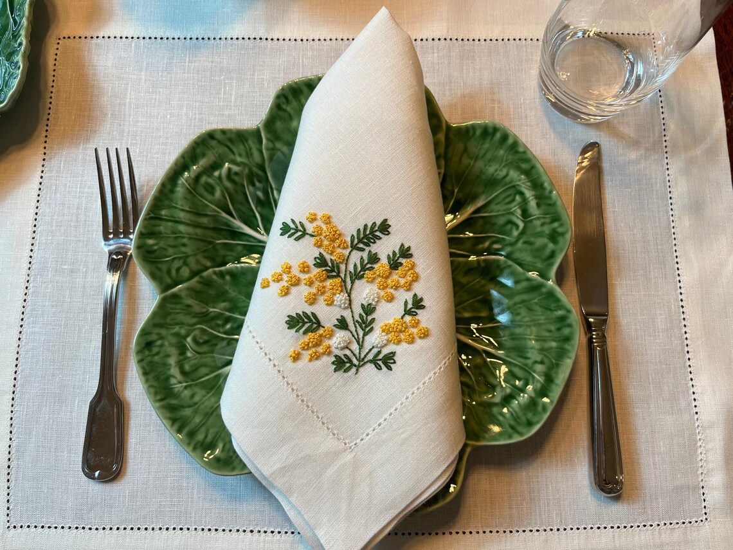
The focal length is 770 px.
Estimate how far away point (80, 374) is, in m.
0.497
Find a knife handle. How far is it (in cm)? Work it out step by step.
Position in the image: (602, 414)
Opposite edges: (595, 318), (610, 495)
Size in pixels = √((610 - 595)² + (495 - 318)²) = 178 px
True size ≈ 11.2 cm
Depth = focal length × true size / size in pixels = 770 × 11.2 / 178 = 48.4 cm
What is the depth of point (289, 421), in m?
0.444
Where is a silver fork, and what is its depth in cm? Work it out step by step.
Position in the image: (116, 262)
Opposite edges: (102, 480), (116, 151)
Size in pixels = √((116 - 102)² + (480 - 151)²) = 329 px
True size ≈ 20.9 cm
Depth = focal length × true size / size in pixels = 770 × 20.9 / 329 = 48.9 cm
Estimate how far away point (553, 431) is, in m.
0.491
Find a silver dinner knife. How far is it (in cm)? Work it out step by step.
Position in the image: (596, 318)
Opposite edges: (584, 147), (607, 493)
Size in pixels = √((607 - 584)² + (493 - 147)²) = 347 px
True size ≈ 22.8 cm
Depth = focal length × true size / size in pixels = 770 × 22.8 / 347 = 50.6 cm
